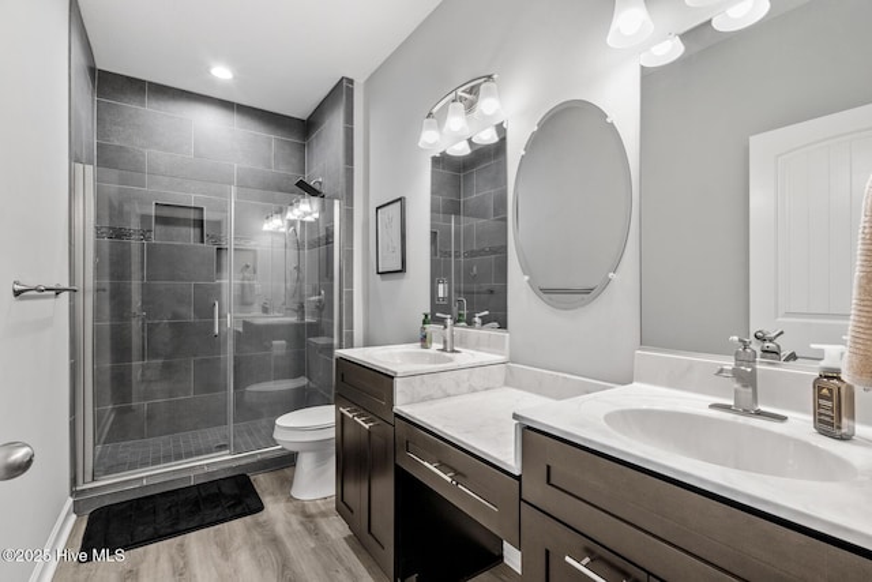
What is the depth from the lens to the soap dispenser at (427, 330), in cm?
216.8
